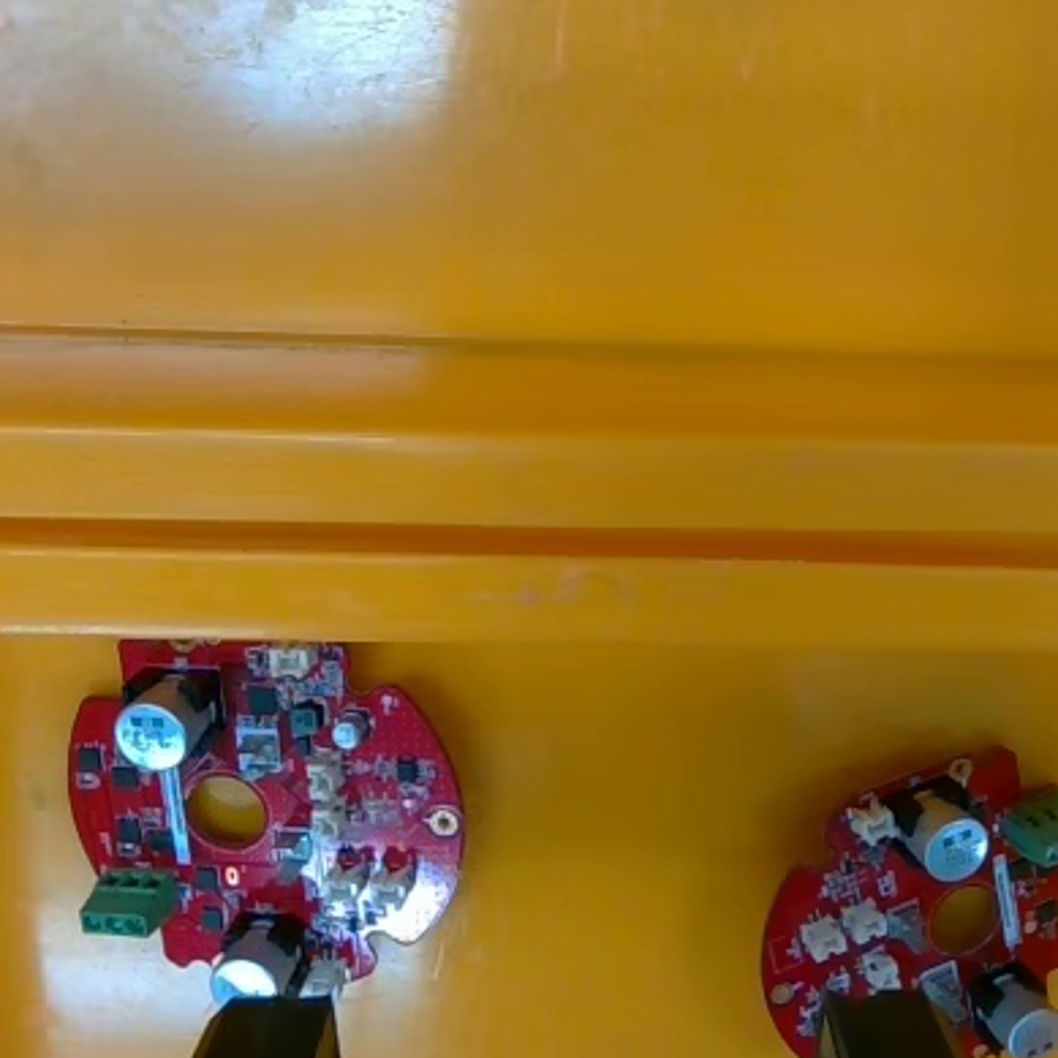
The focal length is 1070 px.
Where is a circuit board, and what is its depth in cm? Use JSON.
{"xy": [877, 915], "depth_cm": 25.6}
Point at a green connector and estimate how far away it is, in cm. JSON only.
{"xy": [121, 904], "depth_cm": 23.9}
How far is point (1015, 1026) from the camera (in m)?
0.259
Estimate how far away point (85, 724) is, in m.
0.237
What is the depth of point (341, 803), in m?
0.234
